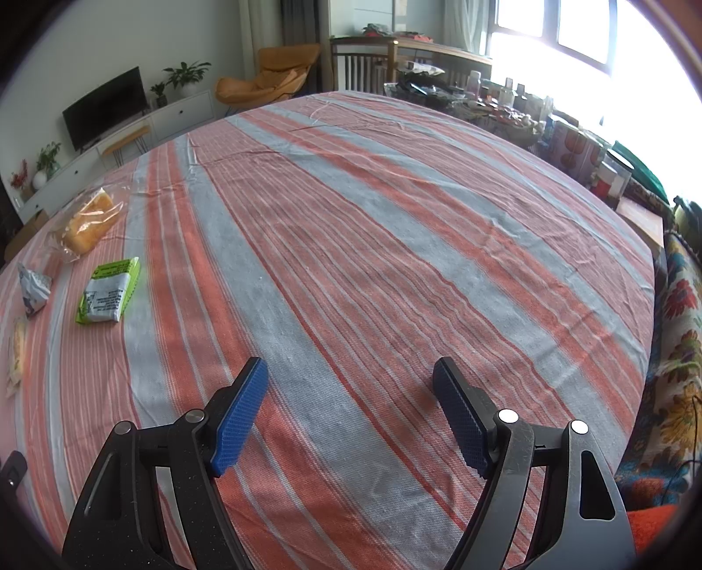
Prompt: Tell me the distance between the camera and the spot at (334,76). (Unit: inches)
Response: 68.2 inches

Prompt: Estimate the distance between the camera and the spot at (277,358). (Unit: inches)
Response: 5.0 inches

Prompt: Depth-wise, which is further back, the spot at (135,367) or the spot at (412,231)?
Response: the spot at (412,231)

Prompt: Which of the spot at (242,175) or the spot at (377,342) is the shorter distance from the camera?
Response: the spot at (377,342)

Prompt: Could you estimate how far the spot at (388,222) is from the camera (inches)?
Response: 7.6 inches

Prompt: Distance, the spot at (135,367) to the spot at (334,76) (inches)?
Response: 96.1 inches

